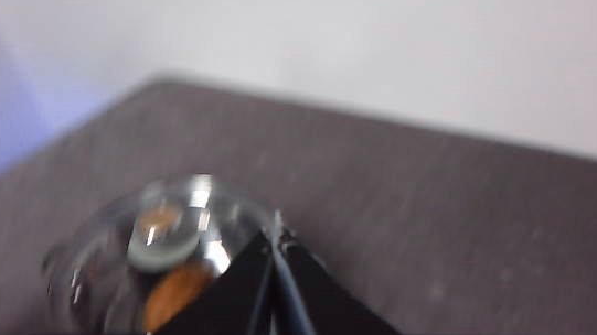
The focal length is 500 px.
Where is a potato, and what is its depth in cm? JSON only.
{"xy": [176, 293], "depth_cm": 50.4}
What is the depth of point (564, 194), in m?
0.683
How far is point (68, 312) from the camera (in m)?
0.469
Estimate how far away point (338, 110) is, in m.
0.936
